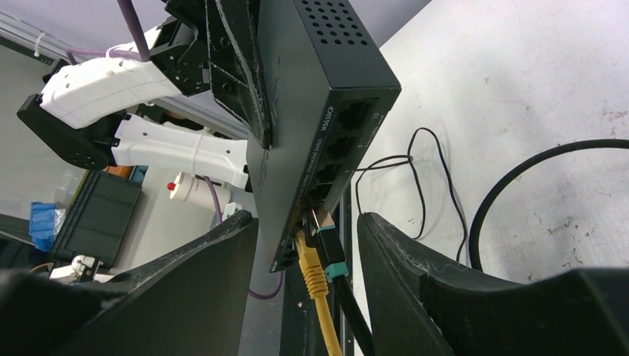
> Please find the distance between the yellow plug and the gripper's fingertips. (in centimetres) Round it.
3
